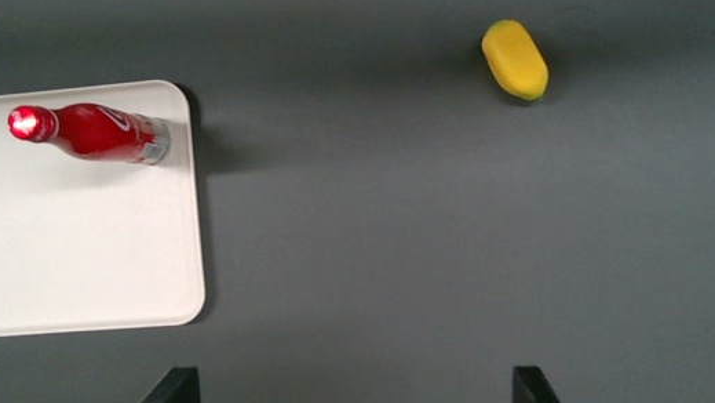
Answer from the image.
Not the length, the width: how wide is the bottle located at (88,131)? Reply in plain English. Somewhere near 47 mm.
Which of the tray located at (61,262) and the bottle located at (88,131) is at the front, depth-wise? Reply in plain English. That would be the bottle.
